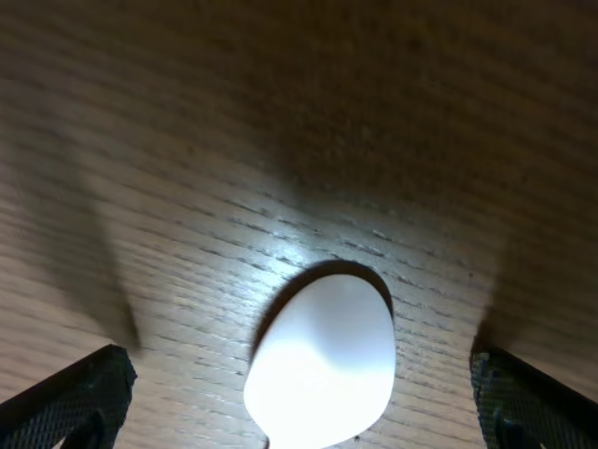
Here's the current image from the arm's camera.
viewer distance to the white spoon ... 9 cm
